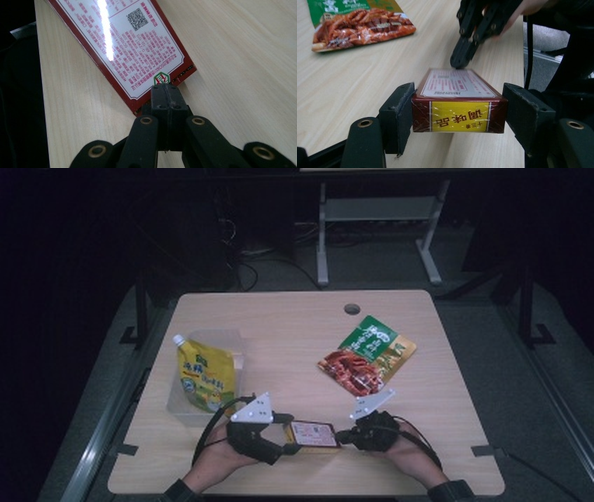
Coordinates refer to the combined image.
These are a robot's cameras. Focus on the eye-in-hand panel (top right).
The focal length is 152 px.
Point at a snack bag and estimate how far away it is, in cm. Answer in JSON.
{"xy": [360, 24], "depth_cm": 26.3}
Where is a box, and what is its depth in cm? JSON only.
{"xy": [458, 97], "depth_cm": 8.4}
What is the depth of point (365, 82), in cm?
20.4
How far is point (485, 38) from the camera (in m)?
0.186
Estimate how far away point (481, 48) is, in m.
0.270
